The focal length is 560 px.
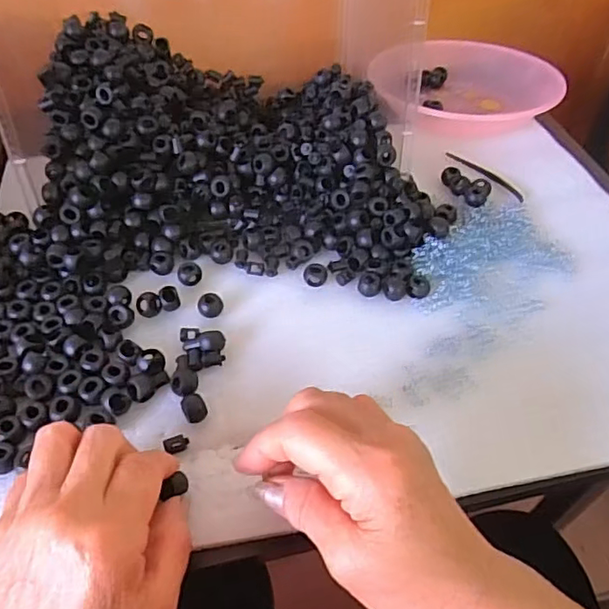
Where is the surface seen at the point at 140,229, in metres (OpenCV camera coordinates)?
(-0.127, -0.057, 0.431)

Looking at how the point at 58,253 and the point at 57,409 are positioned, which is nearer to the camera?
the point at 57,409

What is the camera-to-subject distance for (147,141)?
0.439 m

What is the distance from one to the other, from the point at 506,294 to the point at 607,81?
2.114 ft

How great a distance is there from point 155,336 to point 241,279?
0.079 m

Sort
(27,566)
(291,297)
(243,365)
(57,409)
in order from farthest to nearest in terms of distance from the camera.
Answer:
(291,297), (243,365), (57,409), (27,566)

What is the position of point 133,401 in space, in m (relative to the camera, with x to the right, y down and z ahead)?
(-0.106, 0.060, 0.345)

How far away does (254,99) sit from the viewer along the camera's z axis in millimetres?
530

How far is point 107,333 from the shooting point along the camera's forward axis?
371 millimetres

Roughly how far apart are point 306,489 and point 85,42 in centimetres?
40.3

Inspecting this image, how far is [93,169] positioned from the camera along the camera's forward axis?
0.419 meters

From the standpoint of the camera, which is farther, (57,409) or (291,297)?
(291,297)

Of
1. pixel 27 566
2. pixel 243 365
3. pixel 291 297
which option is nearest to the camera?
pixel 27 566

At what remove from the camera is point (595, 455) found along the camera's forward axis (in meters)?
0.335

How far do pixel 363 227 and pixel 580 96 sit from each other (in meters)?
0.684

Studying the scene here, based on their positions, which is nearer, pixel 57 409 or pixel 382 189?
pixel 57 409

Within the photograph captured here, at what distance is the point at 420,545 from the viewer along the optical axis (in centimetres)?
22.6

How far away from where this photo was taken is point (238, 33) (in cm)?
49.8

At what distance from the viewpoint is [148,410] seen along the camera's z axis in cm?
34.7

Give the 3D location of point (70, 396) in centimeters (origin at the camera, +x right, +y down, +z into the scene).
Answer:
(-14.3, 5.6, 34.1)

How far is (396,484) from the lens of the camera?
0.225 meters

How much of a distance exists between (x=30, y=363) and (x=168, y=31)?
0.308 meters

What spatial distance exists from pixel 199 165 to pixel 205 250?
0.229 ft
